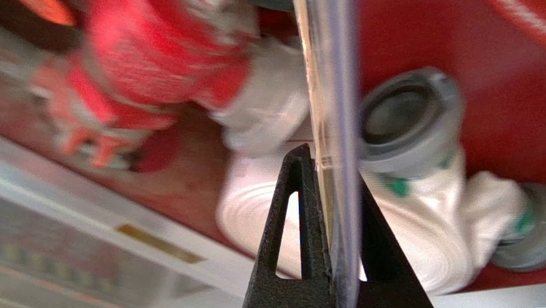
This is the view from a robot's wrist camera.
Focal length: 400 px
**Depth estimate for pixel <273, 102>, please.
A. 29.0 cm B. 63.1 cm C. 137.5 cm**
A

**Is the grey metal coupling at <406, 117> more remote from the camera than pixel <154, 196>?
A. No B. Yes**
A

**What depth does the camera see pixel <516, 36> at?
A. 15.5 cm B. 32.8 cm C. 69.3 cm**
B

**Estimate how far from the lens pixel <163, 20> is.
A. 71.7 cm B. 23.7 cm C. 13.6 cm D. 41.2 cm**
B

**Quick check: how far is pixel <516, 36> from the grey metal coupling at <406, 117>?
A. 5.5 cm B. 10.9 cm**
B

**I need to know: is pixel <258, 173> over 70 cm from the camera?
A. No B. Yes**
A

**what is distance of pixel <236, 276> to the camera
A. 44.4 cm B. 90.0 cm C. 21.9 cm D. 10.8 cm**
A

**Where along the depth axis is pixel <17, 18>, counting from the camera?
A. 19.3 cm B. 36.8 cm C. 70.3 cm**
B

